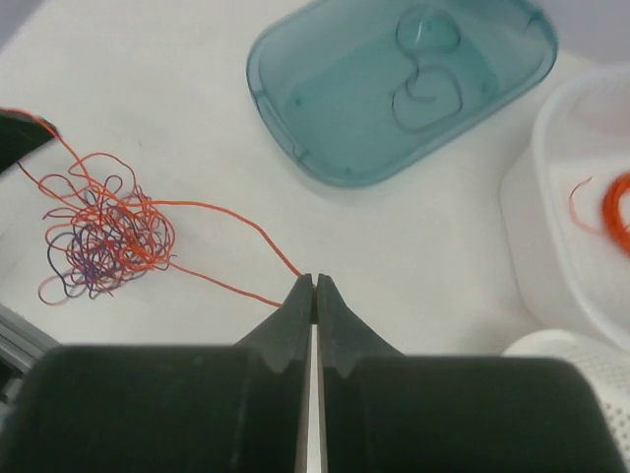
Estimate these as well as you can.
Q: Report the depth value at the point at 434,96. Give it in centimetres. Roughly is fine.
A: 55 cm
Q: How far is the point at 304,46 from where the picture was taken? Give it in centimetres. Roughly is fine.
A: 52 cm
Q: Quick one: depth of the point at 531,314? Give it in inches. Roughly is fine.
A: 18 in
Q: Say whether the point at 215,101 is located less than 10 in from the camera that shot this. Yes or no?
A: no
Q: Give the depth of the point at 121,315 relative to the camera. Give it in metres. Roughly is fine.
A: 0.48 m
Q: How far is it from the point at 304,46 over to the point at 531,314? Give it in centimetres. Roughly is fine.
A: 46 cm
